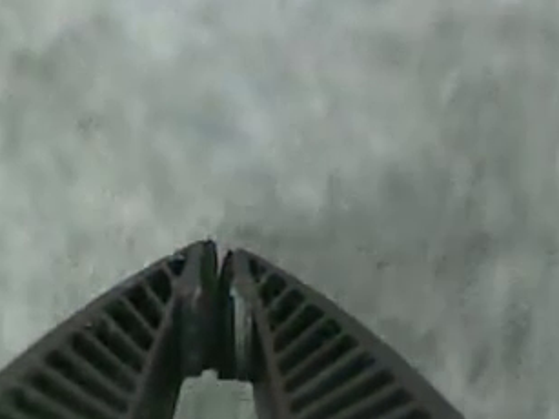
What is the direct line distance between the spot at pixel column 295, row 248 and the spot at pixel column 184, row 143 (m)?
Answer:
0.030m
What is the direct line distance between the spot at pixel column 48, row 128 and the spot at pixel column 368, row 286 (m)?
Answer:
0.069m
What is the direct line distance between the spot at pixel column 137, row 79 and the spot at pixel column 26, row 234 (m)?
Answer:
0.036m
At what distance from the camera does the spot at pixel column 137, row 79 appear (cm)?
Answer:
16.0cm
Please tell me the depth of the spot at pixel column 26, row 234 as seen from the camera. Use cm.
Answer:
15.1cm
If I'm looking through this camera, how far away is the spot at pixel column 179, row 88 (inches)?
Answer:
6.4in
